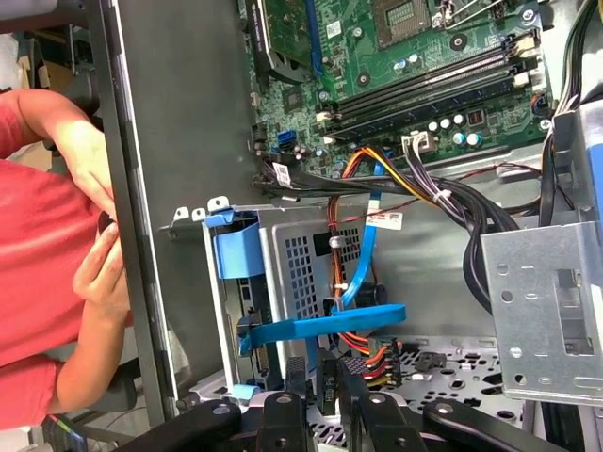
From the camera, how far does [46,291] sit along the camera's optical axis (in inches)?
24.58

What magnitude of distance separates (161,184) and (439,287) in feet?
0.755

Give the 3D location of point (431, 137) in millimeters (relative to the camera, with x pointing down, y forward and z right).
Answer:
(-67, 271, 96)

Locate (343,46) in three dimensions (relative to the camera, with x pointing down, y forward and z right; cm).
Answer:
(-15.7, 31.8, 3.8)

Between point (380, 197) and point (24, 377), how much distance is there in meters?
0.664

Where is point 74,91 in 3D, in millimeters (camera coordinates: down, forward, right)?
(-272, 728, -441)

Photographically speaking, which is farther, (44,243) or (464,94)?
(44,243)

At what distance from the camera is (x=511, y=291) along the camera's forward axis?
0.132 m

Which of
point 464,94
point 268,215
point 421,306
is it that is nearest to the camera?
point 268,215

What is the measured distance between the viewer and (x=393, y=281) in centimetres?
32.8

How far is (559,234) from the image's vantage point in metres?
0.123

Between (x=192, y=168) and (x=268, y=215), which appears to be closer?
(x=268, y=215)

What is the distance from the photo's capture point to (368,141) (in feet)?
0.992

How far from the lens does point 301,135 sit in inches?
13.62

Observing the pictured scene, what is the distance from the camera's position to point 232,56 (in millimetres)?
362

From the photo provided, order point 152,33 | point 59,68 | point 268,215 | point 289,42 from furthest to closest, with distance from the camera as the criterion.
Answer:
point 59,68, point 289,42, point 152,33, point 268,215

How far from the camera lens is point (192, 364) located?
26.8 centimetres

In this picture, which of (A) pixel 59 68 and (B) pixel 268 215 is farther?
(A) pixel 59 68

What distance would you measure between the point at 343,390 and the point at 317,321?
1.35 inches

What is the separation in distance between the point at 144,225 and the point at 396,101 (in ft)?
0.676

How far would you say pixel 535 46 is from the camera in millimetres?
232

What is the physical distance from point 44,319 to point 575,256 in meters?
0.733

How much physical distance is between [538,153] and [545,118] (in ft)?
0.074
